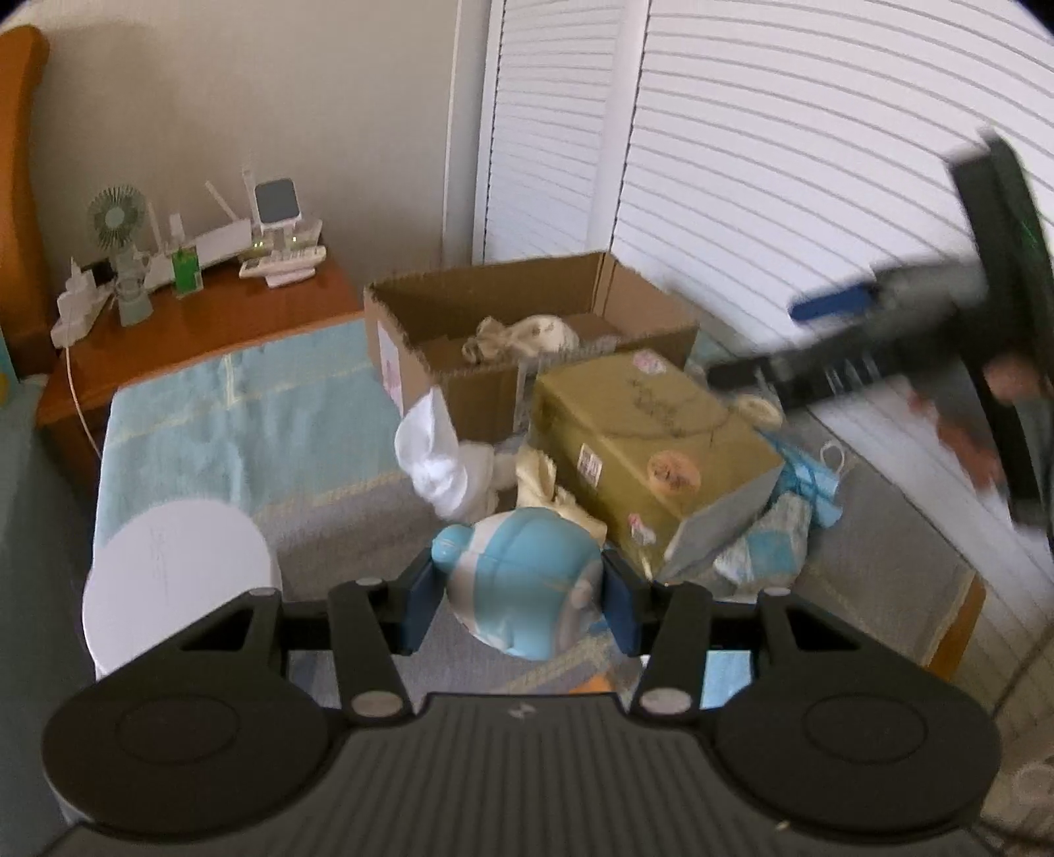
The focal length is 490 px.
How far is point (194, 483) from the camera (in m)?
0.28
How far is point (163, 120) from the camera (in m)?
0.53
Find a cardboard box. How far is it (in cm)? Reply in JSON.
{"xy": [422, 316], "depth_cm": 37.9}
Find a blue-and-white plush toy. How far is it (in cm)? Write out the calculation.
Location: (521, 572)
Edge pixels: (450, 604), (601, 566)
Span in the image = sqrt((601 - 450)^2 + (604 - 566)^2) = 156 px
Physical span ≈ 4.1 cm
Distance = focal length * physical span / span in the image = 490 * 4.1 / 156 = 12.9 cm
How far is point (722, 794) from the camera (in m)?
0.04
